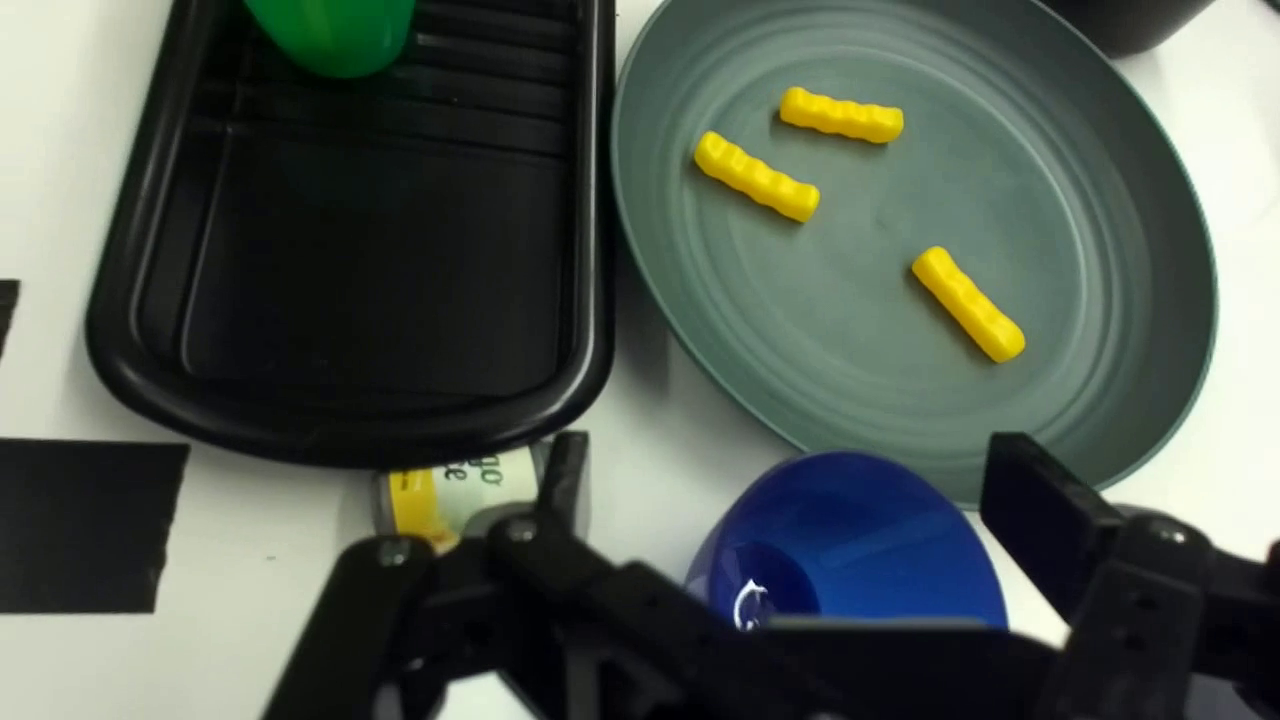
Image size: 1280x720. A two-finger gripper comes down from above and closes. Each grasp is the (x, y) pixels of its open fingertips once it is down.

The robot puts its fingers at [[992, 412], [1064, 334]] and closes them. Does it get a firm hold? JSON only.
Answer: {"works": false, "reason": "misses"}

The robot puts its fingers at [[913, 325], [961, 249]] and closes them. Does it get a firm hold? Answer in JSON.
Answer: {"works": true}

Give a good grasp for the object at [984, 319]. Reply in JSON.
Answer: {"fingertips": [[935, 333], [984, 286]]}

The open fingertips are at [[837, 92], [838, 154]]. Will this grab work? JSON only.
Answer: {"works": true}

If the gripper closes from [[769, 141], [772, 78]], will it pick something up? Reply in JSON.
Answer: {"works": false, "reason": "slips"}

